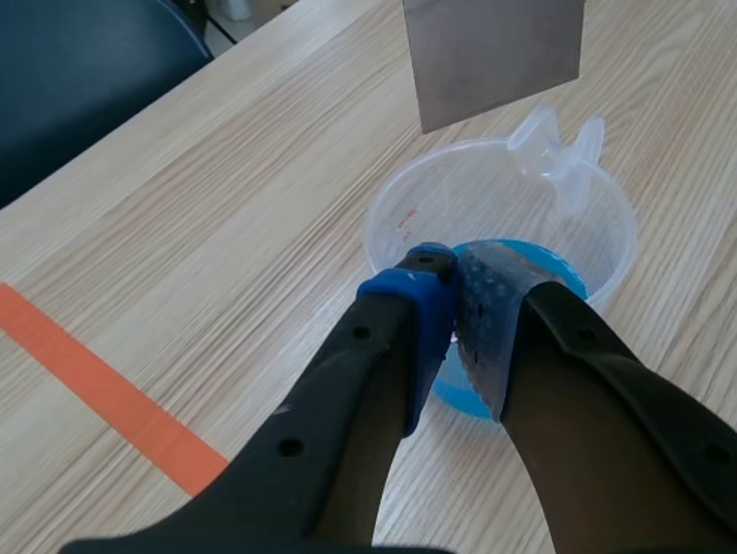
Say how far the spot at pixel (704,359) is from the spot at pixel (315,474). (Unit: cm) ~24.3 cm
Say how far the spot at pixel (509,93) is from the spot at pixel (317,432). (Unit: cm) ~11.0 cm
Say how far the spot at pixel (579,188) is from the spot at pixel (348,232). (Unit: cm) ~14.5 cm
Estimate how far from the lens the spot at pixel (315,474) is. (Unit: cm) ~6.1 cm
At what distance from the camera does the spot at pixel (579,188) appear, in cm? ~22.5 cm
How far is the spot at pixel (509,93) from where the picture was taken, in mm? ~146 mm
